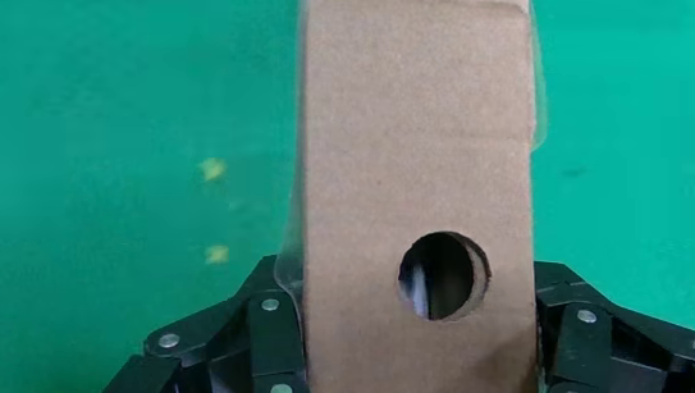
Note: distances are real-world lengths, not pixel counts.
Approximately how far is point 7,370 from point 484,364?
14.30 inches

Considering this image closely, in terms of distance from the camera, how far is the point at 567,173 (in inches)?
17.08

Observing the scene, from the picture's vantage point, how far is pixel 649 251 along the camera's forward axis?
428 mm

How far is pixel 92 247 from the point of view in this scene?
0.38 m

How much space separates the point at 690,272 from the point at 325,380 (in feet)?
1.38

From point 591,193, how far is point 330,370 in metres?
0.38

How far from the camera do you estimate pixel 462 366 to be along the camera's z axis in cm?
11.6

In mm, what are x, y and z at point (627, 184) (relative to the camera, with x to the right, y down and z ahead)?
(223, -9, 436)

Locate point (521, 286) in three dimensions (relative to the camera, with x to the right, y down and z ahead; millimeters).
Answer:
(38, 19, 118)

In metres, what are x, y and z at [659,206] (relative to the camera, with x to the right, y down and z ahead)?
(0.250, 0.008, 0.436)

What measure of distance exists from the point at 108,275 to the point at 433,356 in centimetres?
32.3

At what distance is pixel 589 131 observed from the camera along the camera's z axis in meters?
0.44

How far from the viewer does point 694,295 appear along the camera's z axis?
16.79 inches

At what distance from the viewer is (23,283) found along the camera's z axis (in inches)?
14.82

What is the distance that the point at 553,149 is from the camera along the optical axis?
1.433ft

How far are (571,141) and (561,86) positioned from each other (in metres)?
0.05

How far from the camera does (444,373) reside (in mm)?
115
